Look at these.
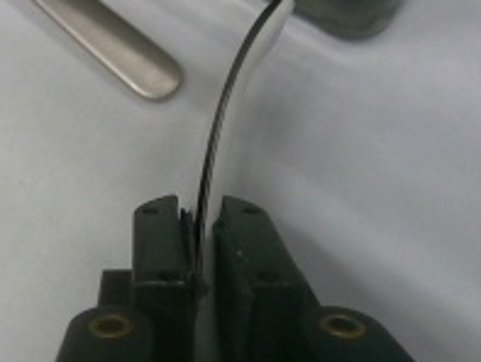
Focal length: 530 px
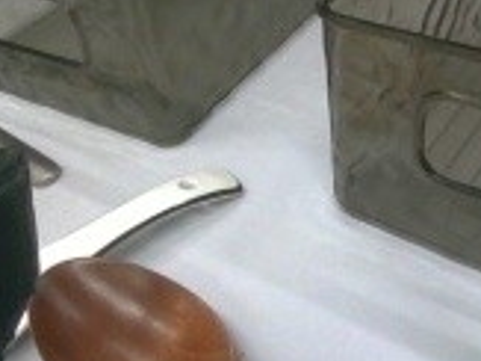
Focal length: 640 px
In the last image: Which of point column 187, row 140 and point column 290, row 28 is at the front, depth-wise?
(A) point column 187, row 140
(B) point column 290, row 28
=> A
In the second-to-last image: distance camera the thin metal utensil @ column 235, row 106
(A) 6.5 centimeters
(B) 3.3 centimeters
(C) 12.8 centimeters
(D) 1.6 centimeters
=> C
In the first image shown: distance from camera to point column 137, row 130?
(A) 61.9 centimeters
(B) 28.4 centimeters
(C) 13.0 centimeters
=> C
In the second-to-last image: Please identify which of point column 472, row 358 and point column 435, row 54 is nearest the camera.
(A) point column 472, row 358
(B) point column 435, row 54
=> A
